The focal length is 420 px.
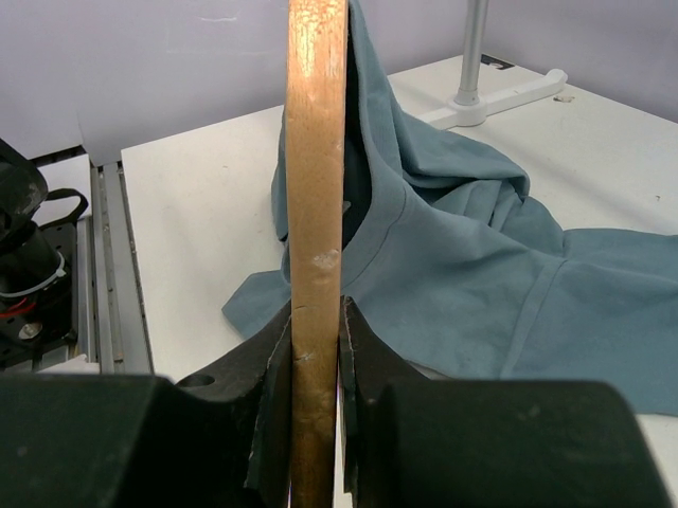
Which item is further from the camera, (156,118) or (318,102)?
(156,118)

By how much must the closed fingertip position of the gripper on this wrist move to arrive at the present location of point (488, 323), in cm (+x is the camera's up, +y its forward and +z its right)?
(-3.0, 15.8, 11.7)

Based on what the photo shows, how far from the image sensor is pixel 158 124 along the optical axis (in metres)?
0.687

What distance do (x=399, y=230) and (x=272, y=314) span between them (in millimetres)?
132

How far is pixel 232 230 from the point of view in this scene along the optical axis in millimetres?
471

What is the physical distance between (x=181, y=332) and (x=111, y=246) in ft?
0.661

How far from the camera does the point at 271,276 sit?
0.381 metres

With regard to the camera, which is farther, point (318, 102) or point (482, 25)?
point (482, 25)

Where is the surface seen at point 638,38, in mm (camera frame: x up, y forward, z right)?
(309, 572, 416)

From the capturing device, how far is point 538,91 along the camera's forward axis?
0.636 meters

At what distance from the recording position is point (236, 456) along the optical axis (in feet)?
0.188

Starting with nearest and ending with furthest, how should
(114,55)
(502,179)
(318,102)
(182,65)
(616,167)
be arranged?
(318,102) < (502,179) < (616,167) < (114,55) < (182,65)

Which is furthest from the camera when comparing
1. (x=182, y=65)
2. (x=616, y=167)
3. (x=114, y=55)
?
(x=182, y=65)

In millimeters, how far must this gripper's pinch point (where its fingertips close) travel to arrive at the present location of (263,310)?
213

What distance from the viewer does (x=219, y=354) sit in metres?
0.347

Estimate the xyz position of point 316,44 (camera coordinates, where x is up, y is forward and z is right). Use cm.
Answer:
(4.2, 8.0, -0.4)

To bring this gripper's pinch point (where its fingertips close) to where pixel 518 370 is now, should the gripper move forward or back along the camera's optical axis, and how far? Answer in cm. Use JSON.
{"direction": "forward", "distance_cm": 13.9}

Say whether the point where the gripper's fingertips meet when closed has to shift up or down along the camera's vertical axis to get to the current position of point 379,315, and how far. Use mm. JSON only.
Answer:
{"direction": "down", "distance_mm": 27}

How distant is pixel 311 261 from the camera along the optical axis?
0.094m

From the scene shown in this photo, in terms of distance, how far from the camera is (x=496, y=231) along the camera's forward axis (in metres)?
0.333

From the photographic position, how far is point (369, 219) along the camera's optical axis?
0.257 meters

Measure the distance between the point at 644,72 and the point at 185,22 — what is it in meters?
0.670

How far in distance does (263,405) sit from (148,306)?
14.45 inches

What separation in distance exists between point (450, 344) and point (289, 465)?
0.225m

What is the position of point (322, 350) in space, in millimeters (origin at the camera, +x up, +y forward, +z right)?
(-22, 100, -4)

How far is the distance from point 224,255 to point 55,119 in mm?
412

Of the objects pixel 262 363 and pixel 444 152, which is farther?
pixel 444 152
